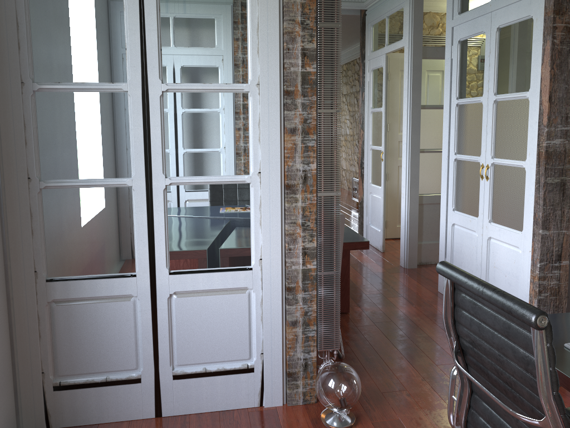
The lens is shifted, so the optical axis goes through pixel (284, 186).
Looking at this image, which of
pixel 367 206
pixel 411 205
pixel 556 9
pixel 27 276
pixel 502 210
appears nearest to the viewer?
pixel 27 276

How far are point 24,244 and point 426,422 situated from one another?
6.72 feet

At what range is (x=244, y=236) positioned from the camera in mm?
2407

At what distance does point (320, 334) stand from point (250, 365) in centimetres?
38

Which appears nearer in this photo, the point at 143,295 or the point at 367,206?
the point at 143,295

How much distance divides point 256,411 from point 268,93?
1570mm

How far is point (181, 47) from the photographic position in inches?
88.8

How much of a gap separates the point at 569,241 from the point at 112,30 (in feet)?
8.17

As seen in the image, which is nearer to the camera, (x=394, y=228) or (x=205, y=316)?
(x=205, y=316)

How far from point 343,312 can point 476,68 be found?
206cm

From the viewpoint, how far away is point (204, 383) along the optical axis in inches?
96.1

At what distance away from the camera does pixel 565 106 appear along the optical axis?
8.15 ft

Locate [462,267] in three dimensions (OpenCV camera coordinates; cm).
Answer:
(139, 63, 386)

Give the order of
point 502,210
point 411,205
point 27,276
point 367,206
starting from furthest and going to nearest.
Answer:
point 367,206 → point 411,205 → point 502,210 → point 27,276

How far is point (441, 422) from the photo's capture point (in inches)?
93.0

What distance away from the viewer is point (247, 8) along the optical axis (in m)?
2.29

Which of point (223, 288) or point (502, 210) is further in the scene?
point (502, 210)

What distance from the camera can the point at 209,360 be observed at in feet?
8.02

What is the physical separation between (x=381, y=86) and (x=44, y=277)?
13.7 ft

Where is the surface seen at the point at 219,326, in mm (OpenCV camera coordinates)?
(-323, 690, 2435)

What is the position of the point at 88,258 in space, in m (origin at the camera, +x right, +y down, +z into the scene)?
(-0.91, 0.33, 2.29)

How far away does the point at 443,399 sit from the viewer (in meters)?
2.57

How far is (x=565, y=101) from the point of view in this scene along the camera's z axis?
2.48 metres
